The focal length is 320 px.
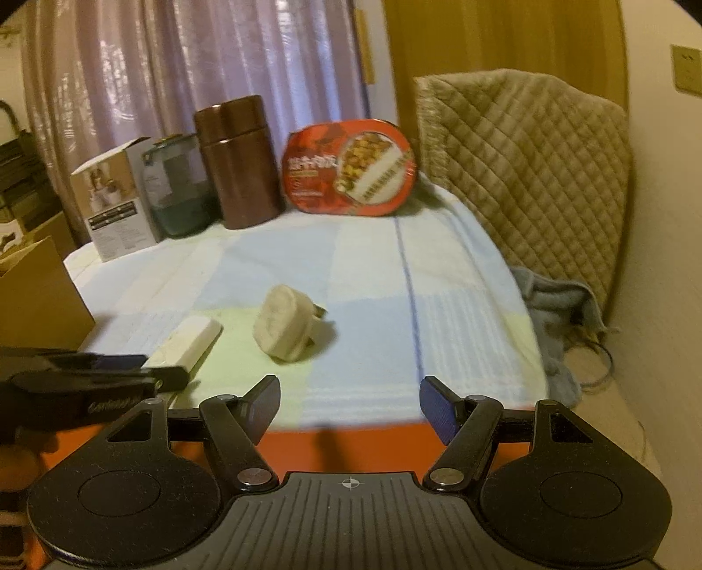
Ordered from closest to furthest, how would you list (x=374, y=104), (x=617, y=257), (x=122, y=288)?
1. (x=122, y=288)
2. (x=617, y=257)
3. (x=374, y=104)

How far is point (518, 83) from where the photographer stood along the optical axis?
0.373 meters

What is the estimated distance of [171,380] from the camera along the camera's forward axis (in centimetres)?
20.8

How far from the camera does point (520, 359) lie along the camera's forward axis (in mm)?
206

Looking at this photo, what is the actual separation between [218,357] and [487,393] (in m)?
0.202

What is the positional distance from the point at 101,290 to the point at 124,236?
4.59 inches

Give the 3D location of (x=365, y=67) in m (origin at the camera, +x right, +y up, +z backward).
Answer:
(0.041, 0.631, -0.714)

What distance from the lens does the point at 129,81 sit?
0.972 meters

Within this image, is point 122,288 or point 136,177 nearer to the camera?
point 122,288

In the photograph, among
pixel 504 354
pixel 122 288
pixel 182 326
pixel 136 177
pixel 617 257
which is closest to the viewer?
pixel 504 354

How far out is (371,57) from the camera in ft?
2.140

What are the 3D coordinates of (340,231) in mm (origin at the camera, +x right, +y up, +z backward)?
(-11, 89, -400)

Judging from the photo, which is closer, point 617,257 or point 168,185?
point 168,185

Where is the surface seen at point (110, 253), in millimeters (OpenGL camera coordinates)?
(-430, 90, -472)

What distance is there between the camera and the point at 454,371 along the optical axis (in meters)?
0.205

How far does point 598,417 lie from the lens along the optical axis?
1.444 feet

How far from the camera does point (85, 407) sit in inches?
4.40

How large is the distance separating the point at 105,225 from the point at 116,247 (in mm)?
47

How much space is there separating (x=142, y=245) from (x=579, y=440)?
603mm

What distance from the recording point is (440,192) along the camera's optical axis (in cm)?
39.6

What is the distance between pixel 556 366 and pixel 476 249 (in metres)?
0.350

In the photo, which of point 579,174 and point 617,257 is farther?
point 617,257

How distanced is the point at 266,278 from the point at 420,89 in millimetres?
347
